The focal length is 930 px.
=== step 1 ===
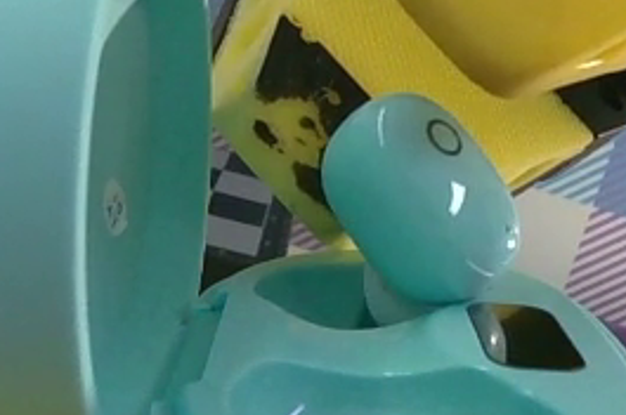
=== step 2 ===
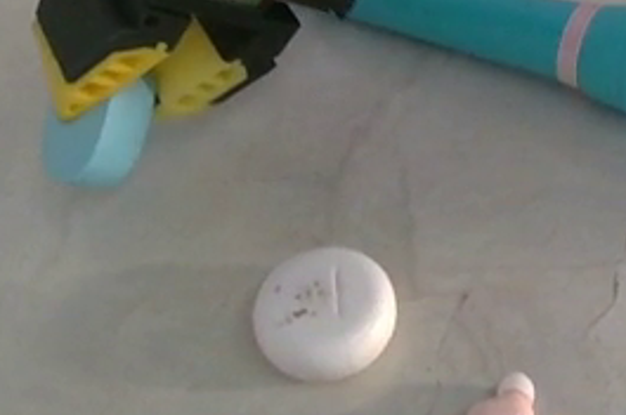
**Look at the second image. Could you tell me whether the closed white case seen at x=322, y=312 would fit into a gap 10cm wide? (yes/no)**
yes

